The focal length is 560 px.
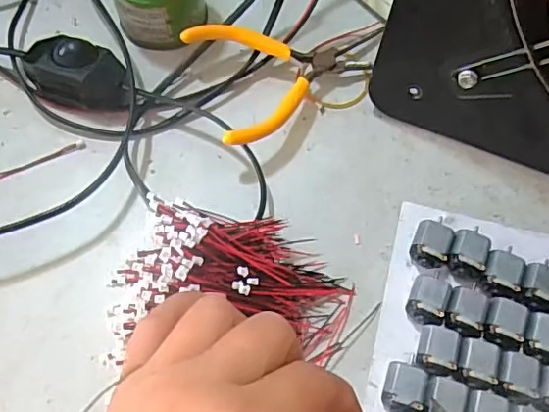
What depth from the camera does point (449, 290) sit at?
28.7 cm

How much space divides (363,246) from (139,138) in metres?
0.15

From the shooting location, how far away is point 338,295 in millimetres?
298

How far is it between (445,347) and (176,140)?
0.623 ft

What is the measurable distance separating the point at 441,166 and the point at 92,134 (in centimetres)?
21.0

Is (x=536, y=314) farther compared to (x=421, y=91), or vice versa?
(x=421, y=91)

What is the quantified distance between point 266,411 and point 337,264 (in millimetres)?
145

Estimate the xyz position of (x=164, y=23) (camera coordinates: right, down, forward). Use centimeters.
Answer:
(-6.8, -11.2, 34.2)

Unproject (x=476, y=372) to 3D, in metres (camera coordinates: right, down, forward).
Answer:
(0.098, 0.080, 0.269)

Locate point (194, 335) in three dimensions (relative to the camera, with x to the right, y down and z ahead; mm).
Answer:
(-29, 47, 202)

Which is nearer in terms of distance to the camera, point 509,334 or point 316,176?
point 509,334

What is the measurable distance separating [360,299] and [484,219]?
8.7cm

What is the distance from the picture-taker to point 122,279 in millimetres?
295

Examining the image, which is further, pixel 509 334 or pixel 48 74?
pixel 48 74

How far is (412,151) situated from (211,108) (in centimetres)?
12.5

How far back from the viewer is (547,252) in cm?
30.3

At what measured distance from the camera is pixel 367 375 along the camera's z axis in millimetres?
283

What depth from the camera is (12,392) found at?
28.0 centimetres

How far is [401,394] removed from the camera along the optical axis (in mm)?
264

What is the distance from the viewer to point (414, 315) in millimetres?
287

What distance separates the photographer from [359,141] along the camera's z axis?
33.7 centimetres
